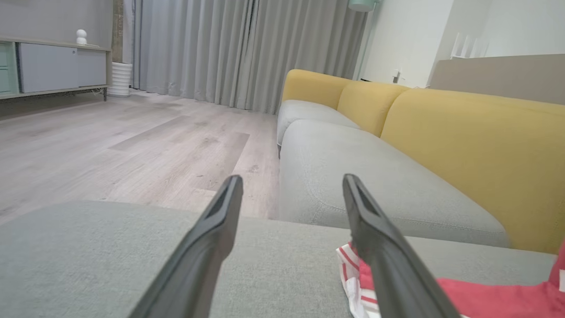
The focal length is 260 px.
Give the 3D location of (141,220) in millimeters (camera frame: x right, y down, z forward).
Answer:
(-194, 85, 354)

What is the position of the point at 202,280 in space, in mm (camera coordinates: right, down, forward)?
(-21, 31, 66)

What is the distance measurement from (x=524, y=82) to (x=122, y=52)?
11.378 ft

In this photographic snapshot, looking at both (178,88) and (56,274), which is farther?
(178,88)

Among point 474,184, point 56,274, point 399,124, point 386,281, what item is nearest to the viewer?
point 386,281

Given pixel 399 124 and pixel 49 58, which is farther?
pixel 49 58

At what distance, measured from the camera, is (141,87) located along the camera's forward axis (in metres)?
3.527

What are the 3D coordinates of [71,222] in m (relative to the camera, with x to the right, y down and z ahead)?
(-0.273, 0.082, 0.329)

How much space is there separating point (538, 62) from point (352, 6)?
2.414m

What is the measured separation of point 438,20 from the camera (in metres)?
1.720

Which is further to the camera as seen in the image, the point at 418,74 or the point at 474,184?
the point at 418,74

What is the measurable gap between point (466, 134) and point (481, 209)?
0.342m

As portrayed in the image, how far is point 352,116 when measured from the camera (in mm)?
2199

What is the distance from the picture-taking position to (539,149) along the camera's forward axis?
0.634m

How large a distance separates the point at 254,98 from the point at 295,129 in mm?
2434

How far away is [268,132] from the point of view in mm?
2591

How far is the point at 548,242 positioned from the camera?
1.913 ft

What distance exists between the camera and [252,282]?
0.267 meters

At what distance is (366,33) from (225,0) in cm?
186.7

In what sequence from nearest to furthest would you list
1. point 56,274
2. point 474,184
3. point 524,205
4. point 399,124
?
point 56,274, point 524,205, point 474,184, point 399,124

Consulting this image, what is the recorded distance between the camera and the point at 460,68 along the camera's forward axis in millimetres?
1439

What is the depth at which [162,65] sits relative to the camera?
3470 millimetres

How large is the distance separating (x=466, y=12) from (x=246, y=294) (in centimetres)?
213.2
